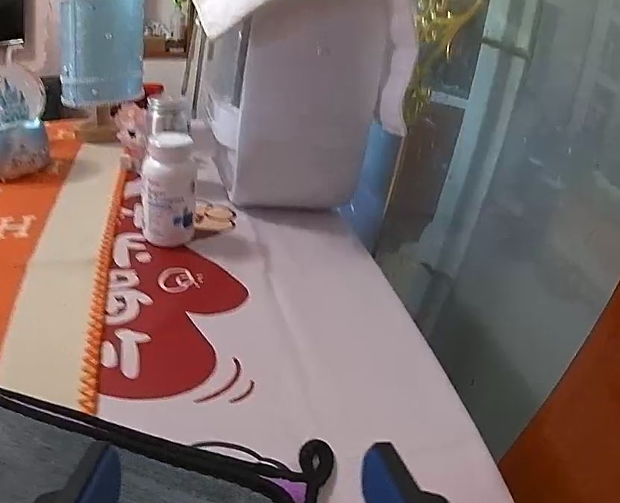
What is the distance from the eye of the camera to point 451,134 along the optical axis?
57.2 cm

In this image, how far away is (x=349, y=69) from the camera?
44.7cm

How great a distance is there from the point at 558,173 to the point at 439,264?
0.819ft

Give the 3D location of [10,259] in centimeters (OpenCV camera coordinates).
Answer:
(-27.7, -0.2, 36.2)

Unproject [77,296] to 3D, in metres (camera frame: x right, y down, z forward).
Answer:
(-0.188, 0.032, 0.335)

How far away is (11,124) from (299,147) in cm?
37.5

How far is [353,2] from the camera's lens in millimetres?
401

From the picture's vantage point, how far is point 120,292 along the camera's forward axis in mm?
353

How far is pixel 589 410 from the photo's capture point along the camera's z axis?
0.234m

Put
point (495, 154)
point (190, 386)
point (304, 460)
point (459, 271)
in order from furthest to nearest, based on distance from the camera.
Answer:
point (459, 271), point (495, 154), point (190, 386), point (304, 460)

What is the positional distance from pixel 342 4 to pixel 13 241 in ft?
1.311

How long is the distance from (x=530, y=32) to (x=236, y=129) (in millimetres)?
359

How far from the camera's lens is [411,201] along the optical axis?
1.931 ft

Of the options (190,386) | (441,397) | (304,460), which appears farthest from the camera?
(441,397)

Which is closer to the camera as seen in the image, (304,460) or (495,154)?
(304,460)

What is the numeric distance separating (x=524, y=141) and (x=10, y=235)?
57.1 cm

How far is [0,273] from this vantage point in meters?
0.341

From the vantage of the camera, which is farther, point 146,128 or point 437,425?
point 146,128

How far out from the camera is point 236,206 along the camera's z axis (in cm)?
52.3

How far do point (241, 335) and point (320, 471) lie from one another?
0.129 metres

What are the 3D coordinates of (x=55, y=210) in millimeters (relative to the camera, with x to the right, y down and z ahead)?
(-280, -55, 454)

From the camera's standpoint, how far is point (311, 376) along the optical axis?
313 millimetres

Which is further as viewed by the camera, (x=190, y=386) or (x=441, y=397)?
(x=441, y=397)
